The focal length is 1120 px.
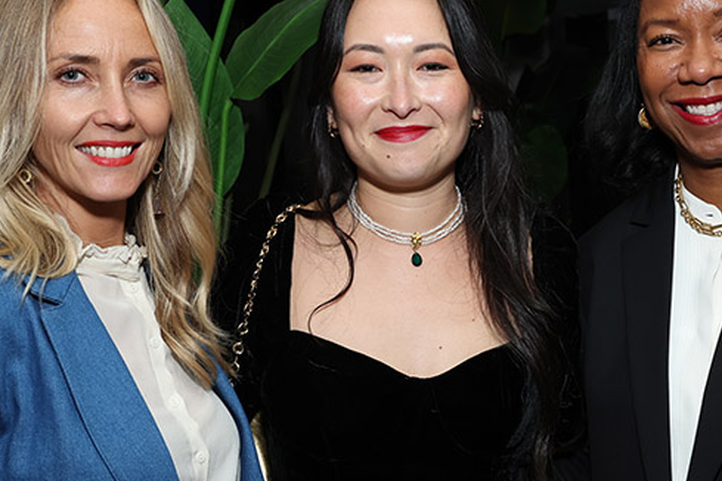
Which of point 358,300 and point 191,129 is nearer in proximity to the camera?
point 191,129

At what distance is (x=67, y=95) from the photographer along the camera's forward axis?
1.35 meters

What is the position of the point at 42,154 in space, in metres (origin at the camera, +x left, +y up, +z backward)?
(0.37, 0.10, -1.37)

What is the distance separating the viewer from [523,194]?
6.46 feet

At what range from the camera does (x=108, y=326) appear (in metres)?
1.40

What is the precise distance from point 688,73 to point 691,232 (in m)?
0.26

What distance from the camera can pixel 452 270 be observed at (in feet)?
6.17

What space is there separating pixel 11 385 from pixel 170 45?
18.8 inches

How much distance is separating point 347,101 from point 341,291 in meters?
0.31

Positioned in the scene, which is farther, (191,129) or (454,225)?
(454,225)

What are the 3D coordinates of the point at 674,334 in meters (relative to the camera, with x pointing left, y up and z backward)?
(-0.47, -0.14, -1.66)

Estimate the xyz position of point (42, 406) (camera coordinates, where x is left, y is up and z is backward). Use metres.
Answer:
(0.35, -0.18, -1.27)

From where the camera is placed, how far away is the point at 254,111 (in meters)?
7.59

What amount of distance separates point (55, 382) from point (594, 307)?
0.86 metres

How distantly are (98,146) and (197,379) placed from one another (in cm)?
32

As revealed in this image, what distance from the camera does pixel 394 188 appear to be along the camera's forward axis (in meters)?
1.84

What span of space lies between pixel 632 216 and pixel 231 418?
75 centimetres

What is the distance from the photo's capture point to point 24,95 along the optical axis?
1332mm

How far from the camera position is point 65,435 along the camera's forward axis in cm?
126

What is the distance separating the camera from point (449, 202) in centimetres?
193
